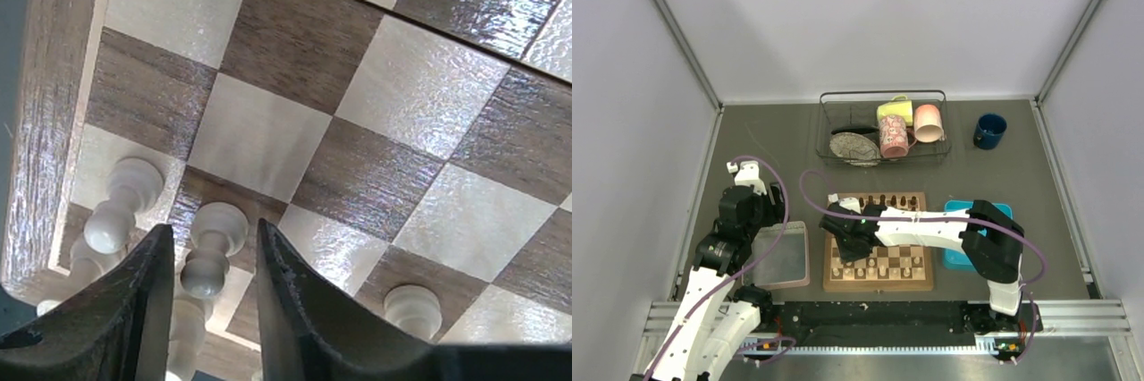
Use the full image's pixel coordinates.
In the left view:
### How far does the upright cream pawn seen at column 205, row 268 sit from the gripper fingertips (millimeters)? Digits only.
14

